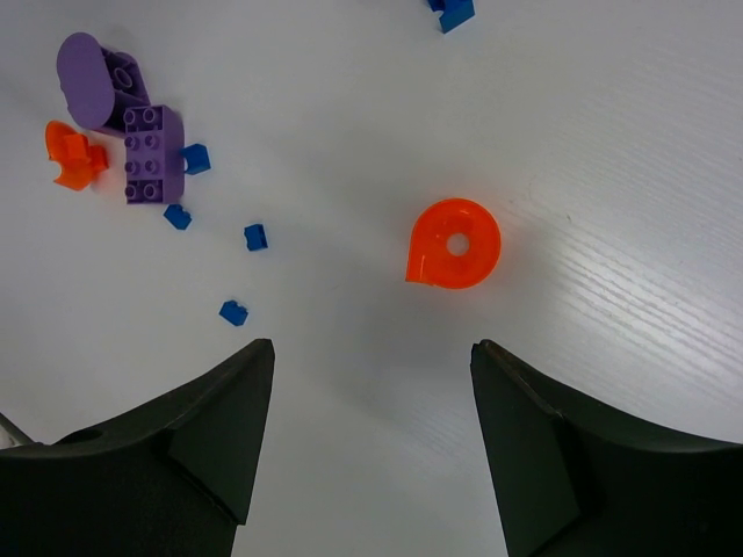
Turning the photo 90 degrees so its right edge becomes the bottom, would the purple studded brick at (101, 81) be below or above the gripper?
Above.
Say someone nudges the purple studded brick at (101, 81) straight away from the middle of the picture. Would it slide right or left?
Left.
